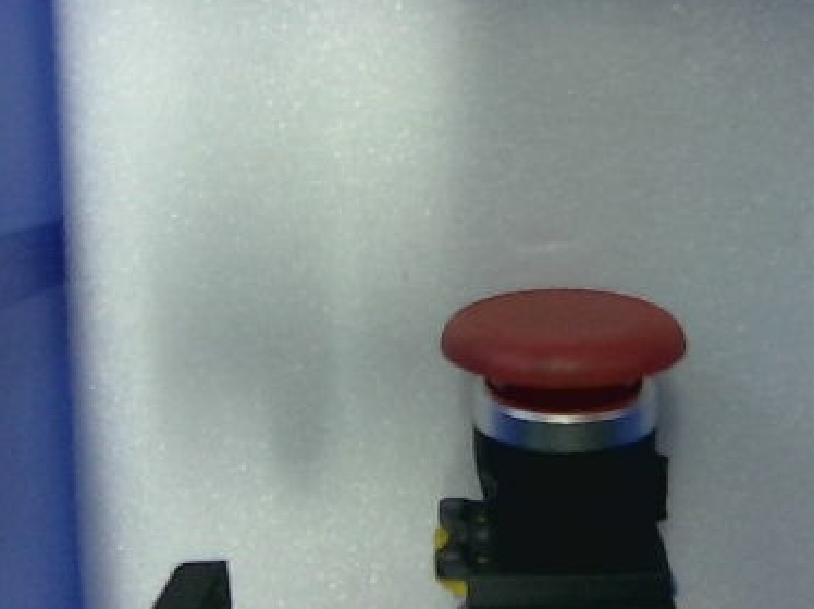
The white foam lies ahead of the gripper tips, along the gripper axis, by 0.025 metres.
Relative to the jaws and in their own frame, the red button is 0.001 metres right, 0.041 metres up and 0.007 metres back.
In the eye-in-hand camera, the up/down gap between the gripper's aim and the white foam is 0.069 metres up.
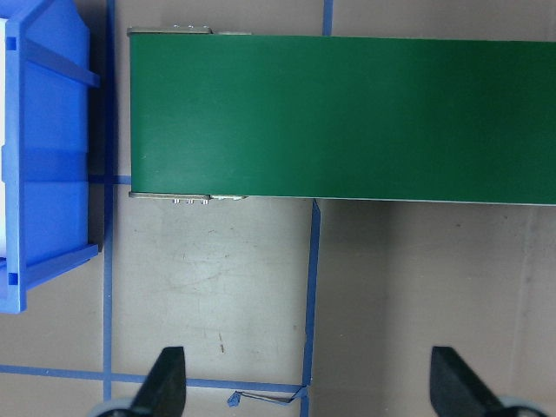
The blue plastic bin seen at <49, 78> lies ahead of the gripper tips, along the gripper axis, by 0.223 metres.
In the eye-in-hand camera, the up/down gap between the gripper's aim and the blue plastic bin is 0.153 metres up.
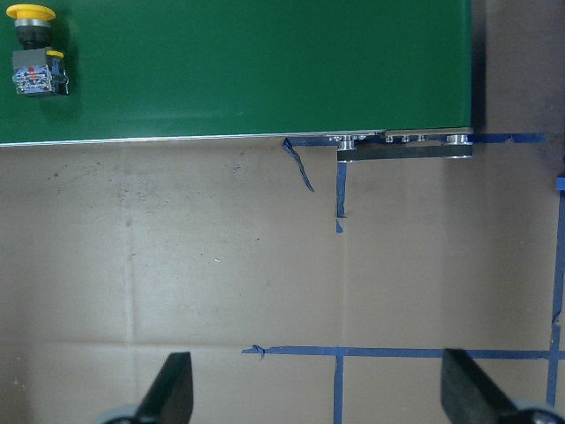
The yellow mushroom-capped push button seen at <14, 13> lies ahead of the gripper tips, along the gripper axis, by 0.244 metres.
In the eye-in-hand camera, the up/down gap between the gripper's aim and the yellow mushroom-capped push button seen at <14, 13> is 0.217 metres up.
